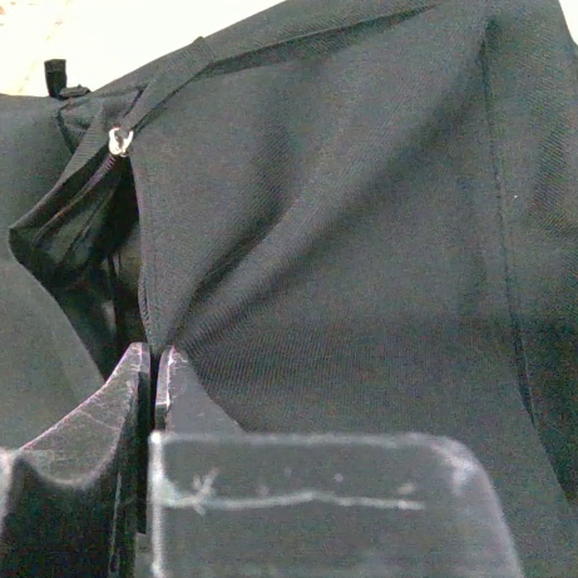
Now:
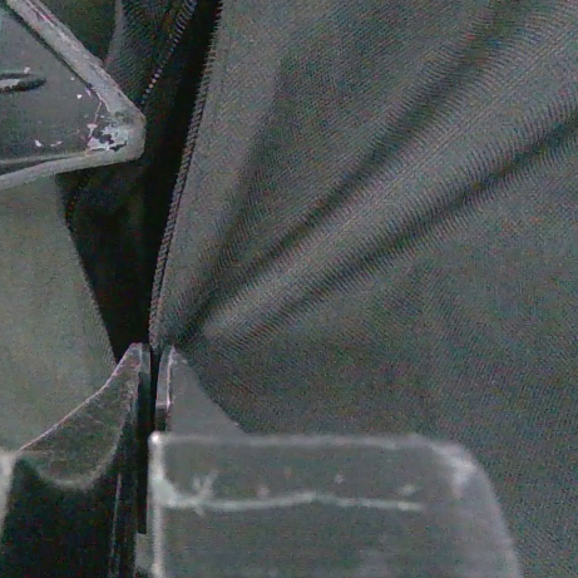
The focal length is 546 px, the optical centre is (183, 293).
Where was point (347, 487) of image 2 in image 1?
on the gripper
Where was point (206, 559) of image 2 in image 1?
on the gripper
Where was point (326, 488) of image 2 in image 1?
on the gripper
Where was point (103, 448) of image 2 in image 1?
on the gripper
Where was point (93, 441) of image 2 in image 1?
on the gripper
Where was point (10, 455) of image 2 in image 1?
on the gripper
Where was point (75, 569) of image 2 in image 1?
on the gripper
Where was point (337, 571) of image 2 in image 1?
on the gripper
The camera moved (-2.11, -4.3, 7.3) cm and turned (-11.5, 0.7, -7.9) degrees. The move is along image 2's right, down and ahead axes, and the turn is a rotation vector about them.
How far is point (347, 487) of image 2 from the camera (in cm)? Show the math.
Same point in image 1: it moves with the camera, so can't triangulate
Depth by eye ~ 3.2 cm
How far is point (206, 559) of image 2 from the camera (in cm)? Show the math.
Same point in image 1: it moves with the camera, so can't triangulate
Depth by eye ~ 2.9 cm
